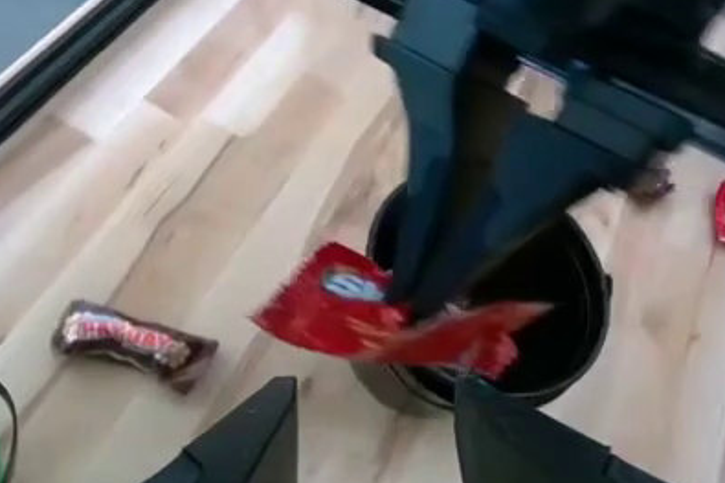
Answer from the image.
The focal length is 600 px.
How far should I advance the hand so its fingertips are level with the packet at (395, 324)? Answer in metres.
0.063
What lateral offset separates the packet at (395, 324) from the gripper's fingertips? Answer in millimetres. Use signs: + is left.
-10
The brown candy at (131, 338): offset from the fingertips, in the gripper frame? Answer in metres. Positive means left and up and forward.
0.130, -0.092, 0.237
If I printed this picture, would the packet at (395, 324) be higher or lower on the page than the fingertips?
higher
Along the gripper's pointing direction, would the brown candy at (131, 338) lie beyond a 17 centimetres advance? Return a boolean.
true
